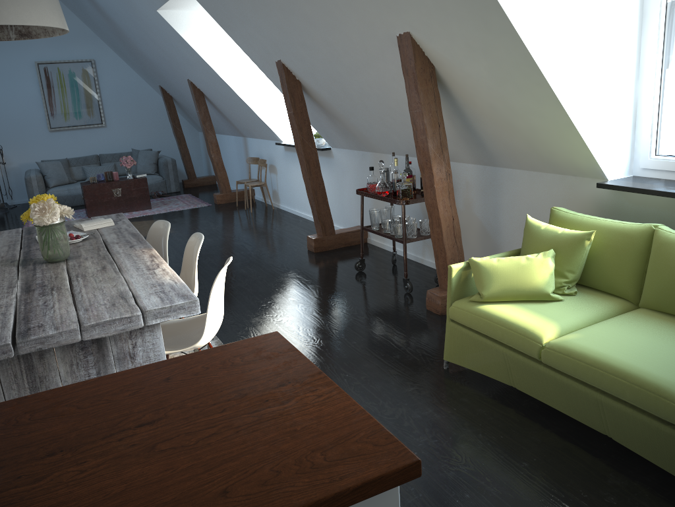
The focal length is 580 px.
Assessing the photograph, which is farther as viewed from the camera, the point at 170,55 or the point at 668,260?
the point at 170,55

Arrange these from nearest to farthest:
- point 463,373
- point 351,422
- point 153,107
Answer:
point 351,422, point 463,373, point 153,107

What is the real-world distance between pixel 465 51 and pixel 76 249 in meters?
2.50

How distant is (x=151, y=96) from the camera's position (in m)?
11.2

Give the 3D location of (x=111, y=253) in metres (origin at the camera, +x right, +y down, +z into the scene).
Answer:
(-1.26, 0.00, 3.26)

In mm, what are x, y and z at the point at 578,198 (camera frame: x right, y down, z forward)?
(1481, -338, 3594)

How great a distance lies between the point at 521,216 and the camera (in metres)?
4.07

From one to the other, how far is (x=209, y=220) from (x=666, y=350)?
6.32 m

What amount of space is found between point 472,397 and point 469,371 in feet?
0.92

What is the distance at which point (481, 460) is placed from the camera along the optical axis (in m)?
2.50

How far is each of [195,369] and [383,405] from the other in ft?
5.59

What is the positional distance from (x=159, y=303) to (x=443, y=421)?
4.71ft

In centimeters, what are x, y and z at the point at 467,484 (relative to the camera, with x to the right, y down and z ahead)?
(52, 93, 236)

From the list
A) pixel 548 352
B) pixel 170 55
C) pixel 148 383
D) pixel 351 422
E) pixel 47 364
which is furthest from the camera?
pixel 170 55

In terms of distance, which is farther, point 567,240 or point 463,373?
point 463,373

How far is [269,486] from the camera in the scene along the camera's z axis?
101 centimetres

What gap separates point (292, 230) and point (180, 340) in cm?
405

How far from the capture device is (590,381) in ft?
7.92

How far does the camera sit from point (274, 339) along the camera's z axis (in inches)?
63.6

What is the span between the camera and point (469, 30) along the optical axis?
10.2 ft

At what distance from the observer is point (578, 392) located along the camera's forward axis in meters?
2.50

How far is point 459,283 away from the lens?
3200mm
